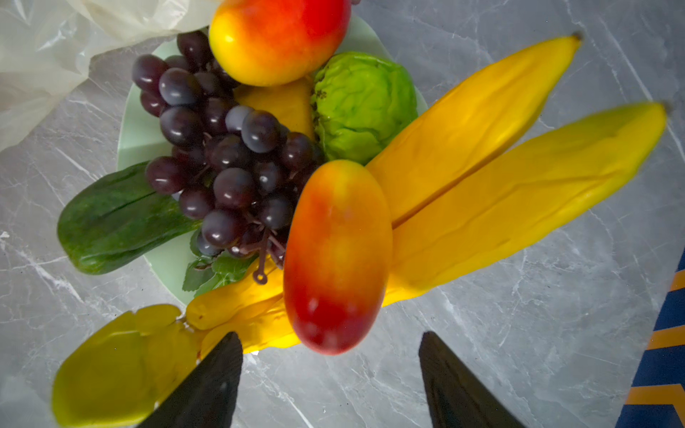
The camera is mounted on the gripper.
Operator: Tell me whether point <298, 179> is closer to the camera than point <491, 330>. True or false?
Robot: True.
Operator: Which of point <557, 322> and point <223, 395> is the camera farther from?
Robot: point <557, 322>
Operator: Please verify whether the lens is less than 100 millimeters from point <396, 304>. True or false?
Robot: False.
